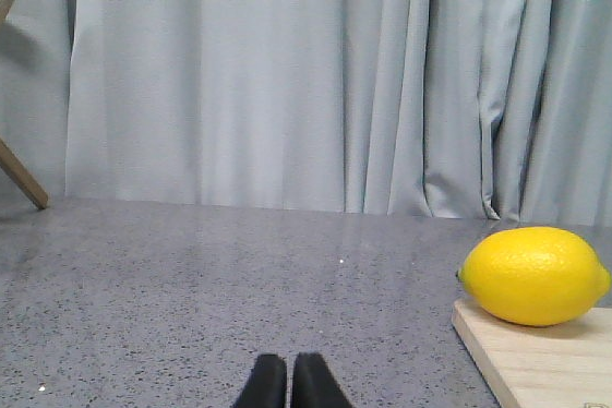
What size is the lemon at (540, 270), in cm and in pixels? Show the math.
Physical size ≈ 7.3 cm
Edge pixels: (495, 316), (576, 235)
Apparent size = √((576 − 495)² + (316 − 235)²) = 115 px
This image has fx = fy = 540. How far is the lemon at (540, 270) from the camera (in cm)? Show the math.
Depth = focal length × physical size / apparent size = 540 × 7.3 / 115 = 34.3 cm
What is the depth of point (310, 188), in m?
0.72
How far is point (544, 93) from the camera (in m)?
0.68
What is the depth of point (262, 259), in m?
0.53
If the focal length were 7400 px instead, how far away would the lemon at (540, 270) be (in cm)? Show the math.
Depth = focal length × physical size / apparent size = 7400 × 7.3 / 115 = 469.7 cm
